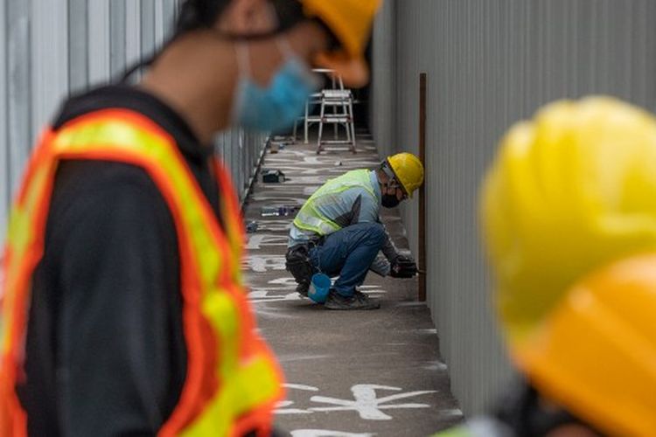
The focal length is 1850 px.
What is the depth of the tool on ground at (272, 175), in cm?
2529.7
